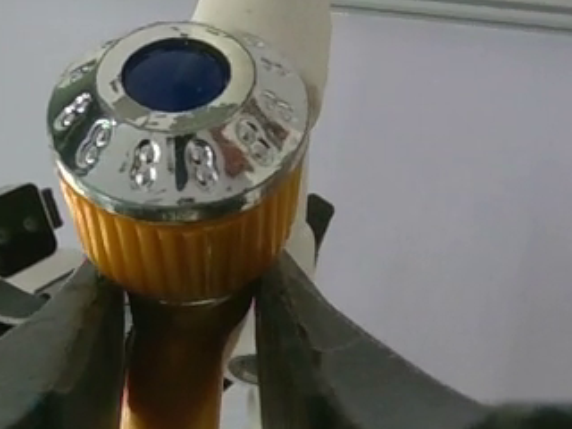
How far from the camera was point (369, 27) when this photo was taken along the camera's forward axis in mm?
864

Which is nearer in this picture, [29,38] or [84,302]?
[84,302]

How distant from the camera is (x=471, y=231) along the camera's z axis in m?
0.810

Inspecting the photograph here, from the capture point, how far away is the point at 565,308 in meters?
0.789

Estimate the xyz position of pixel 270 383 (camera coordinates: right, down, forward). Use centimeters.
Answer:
(-0.3, 2.5, 11.9)

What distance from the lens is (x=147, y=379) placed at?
0.428ft

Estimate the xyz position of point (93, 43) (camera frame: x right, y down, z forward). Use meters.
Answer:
(-0.228, -0.202, 0.885)

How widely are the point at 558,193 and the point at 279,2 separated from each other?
2.229 ft

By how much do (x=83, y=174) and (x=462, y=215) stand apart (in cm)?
73.8

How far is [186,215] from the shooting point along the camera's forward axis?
10.3 centimetres

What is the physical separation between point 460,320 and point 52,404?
0.749 meters

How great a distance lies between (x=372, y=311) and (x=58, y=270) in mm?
466

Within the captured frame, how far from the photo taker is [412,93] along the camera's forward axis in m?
0.844

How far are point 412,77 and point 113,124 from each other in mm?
772

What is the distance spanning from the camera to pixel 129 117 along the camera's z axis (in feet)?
0.344

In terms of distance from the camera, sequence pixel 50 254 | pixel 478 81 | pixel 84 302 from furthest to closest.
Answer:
pixel 478 81 → pixel 50 254 → pixel 84 302

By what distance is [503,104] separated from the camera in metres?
0.836

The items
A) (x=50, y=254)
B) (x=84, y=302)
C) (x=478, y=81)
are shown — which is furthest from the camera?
(x=478, y=81)

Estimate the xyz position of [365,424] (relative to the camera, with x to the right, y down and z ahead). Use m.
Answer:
(0.006, 0.017, 0.067)

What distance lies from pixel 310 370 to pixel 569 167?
784 mm

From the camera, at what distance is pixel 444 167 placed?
0.825 m

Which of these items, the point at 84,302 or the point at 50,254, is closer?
the point at 84,302
